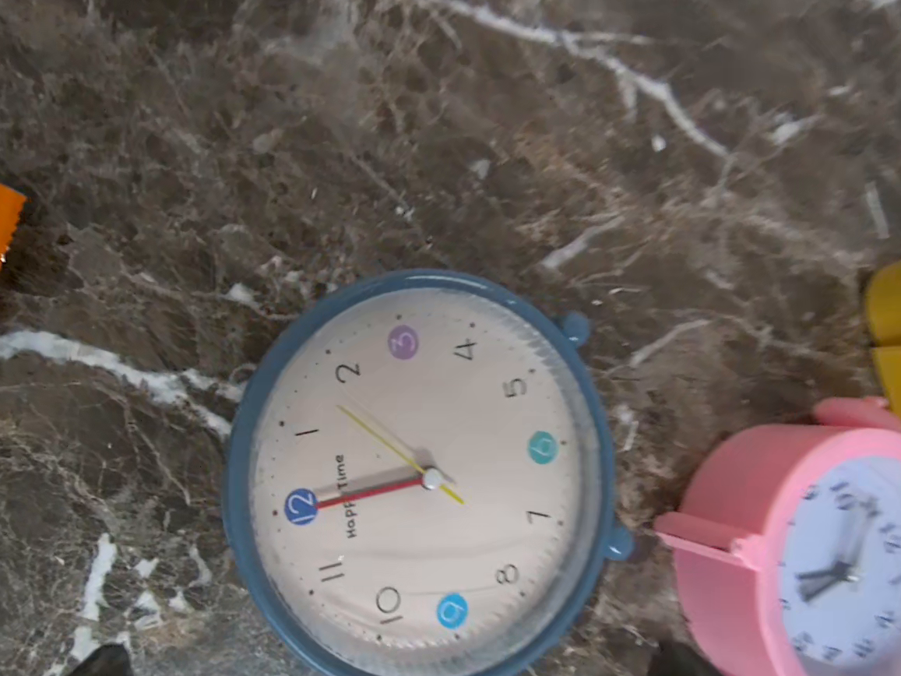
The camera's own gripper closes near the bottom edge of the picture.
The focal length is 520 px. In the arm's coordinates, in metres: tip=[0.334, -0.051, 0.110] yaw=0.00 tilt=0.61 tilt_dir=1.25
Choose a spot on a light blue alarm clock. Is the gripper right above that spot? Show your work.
Light blue alarm clock: pixel (425, 530)
Where the gripper would land: (345, 579)
Offset right in the picture ~ 0.025 m
Offset up in the picture ~ 0.013 m
Picture right, in the arm's axes = (cos(yaw), sin(yaw)) = (cos(0.00), sin(0.00)) = (1.000, 0.000)
Picture up, in the arm's axes = (-sin(yaw), cos(yaw)) = (0.000, 1.000)
Move = offset right * picture right + offset up * picture up = 0.025 * (1.000, 0.000) + 0.013 * (0.000, 1.000) = (0.025, 0.013) m
Goal = tip + move = (0.334, -0.051) + (0.025, 0.013) = (0.359, -0.038) m
Distance to move = sqrt(0.025**2 + 0.013**2) = 0.028 m
Lined up (within 0.02 m)? 0.028 >= 0.02, so no
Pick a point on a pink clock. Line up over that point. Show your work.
Pink clock: pixel (825, 537)
Where the gripper would land: (345, 579)
Offset right in the picture ~ 0.185 m
Offset up in the picture ~ 0.004 m
Picture right, in the arm's axes = (cos(yaw), sin(yaw)) = (cos(0.00), sin(0.00)) = (1.000, 0.000)
Picture up, in the arm's axes = (-sin(yaw), cos(yaw)) = (0.000, 1.000)
Move = offset right * picture right + offset up * picture up = 0.185 * (1.000, 0.000) + 0.004 * (0.000, 1.000) = (0.185, 0.004) m
Goal = tip + move = (0.334, -0.051) + (0.185, 0.004) = (0.519, -0.047) m
Distance to move = sqrt(0.185**2 + 0.004**2) = 0.185 m
Lined up before moving (within 0.02 m)? 0.185 >= 0.02, so no
